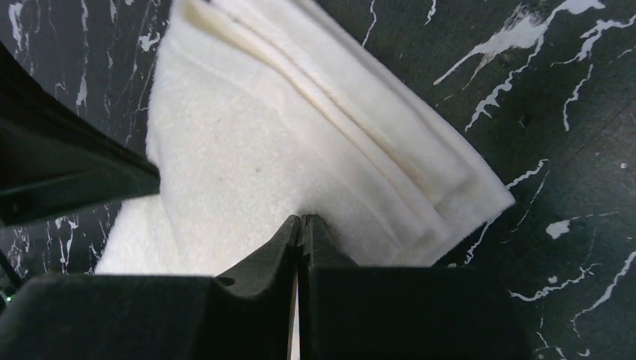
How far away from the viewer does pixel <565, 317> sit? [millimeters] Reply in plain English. Pixel <565, 317> has a depth from the camera of 111 mm.
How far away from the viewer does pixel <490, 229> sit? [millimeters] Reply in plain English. Pixel <490, 229> has a depth from the camera of 119 mm.
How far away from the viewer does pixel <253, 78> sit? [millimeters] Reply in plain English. Pixel <253, 78> has a depth from the camera of 153 mm.
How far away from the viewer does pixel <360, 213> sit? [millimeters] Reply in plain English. Pixel <360, 213> has a depth from the camera of 134 mm.
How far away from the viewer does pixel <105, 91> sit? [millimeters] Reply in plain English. Pixel <105, 91> has a depth from the camera of 241 mm.
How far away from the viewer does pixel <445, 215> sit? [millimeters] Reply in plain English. Pixel <445, 215> has a depth from the camera of 122 mm.
